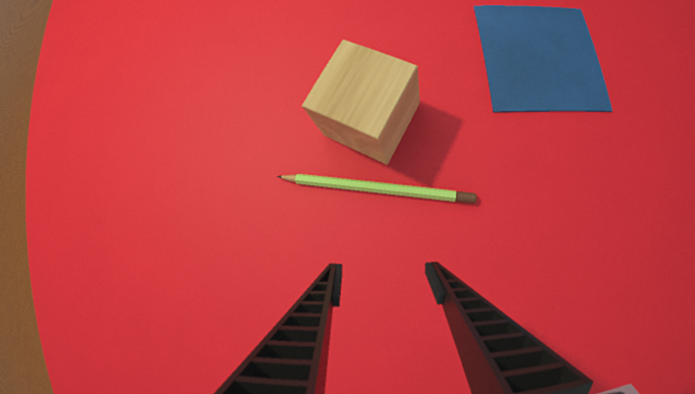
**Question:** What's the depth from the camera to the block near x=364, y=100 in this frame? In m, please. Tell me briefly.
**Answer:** The depth is 0.214 m.

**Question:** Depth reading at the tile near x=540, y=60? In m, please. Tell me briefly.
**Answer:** It's 0.248 m away.

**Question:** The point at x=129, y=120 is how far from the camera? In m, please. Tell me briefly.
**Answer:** Somewhere near 0.325 m.

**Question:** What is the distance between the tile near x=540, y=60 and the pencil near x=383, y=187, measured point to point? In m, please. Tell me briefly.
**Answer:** Approximately 0.164 m.

